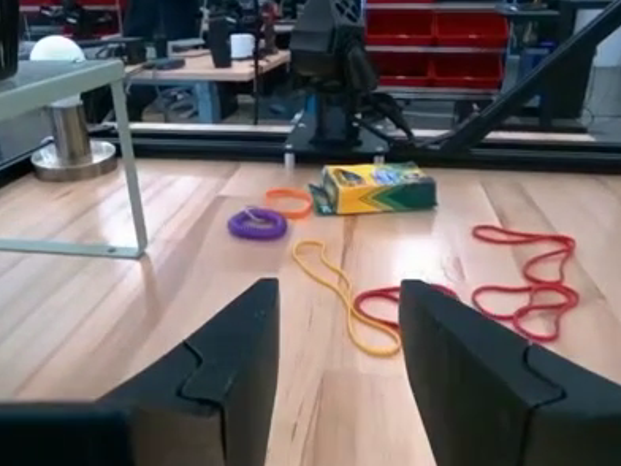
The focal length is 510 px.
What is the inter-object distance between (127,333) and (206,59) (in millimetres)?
1837

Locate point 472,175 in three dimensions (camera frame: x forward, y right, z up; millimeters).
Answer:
(582, 183, 66)

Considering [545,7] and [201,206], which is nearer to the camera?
[201,206]

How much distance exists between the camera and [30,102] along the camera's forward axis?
0.845 ft

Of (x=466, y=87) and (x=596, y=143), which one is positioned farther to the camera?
(x=466, y=87)

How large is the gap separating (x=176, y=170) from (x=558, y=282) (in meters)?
0.425

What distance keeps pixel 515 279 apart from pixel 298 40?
1.157ft

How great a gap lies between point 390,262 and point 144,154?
39.2 centimetres

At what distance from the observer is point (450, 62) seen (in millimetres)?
3625

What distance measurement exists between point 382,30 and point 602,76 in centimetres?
159.3

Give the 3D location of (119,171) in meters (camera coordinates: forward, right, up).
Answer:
(0.599, -0.227, 0.072)

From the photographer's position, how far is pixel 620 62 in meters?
3.631

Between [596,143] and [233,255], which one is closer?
[233,255]

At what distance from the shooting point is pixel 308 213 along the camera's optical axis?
19.00 inches

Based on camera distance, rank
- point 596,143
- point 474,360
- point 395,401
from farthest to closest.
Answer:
point 596,143
point 395,401
point 474,360

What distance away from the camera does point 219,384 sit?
6.4 centimetres

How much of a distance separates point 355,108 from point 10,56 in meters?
0.407

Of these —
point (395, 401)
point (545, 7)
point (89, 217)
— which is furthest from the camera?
point (545, 7)

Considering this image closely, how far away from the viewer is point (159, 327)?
12.70 inches

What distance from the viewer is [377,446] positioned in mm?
240

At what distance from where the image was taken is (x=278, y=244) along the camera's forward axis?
16.78 inches

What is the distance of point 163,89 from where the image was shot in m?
2.078

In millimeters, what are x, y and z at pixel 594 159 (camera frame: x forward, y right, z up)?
(583, 321, 83)
